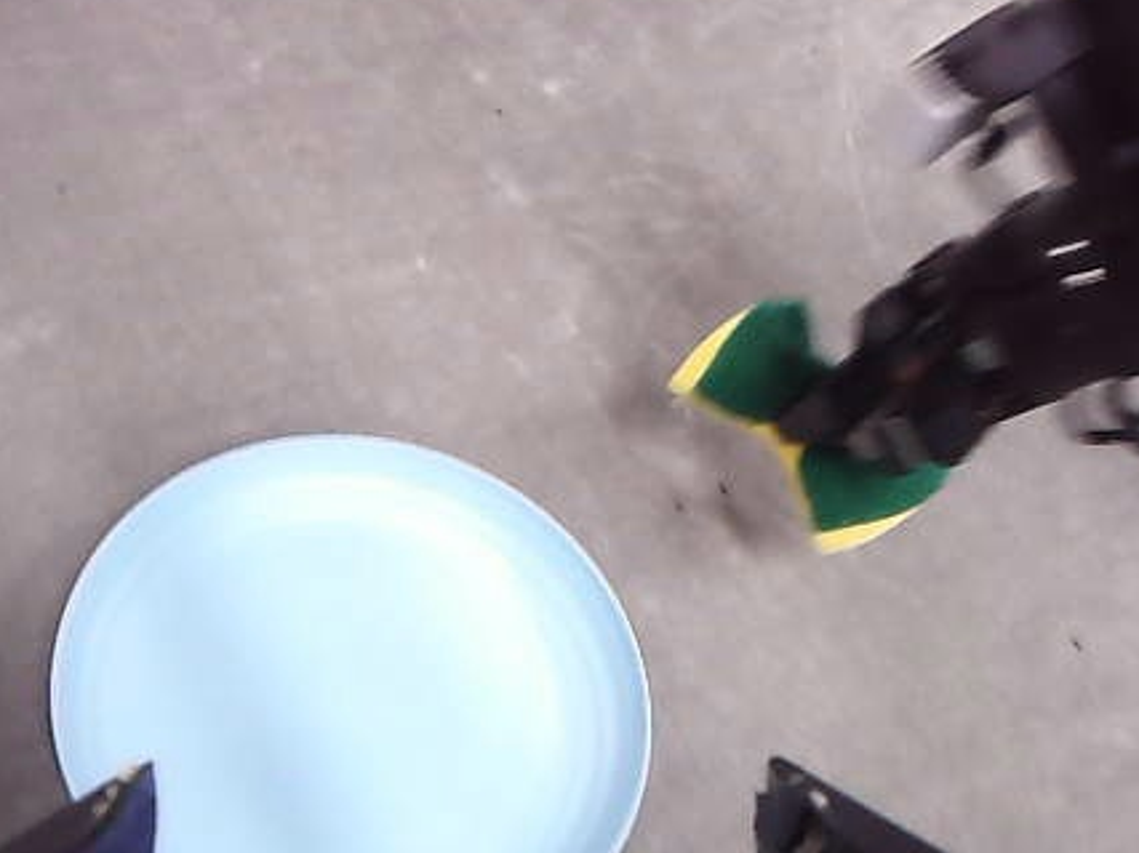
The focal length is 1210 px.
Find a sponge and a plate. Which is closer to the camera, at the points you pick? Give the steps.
Sponge: pixel (753, 369), depth: about 47.6 cm
Plate: pixel (374, 675), depth: about 43.0 cm
Compare the depths: 43.0 < 47.6
Closer to the camera: plate
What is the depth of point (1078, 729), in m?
0.50
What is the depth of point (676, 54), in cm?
69.5
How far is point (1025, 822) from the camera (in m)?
0.47
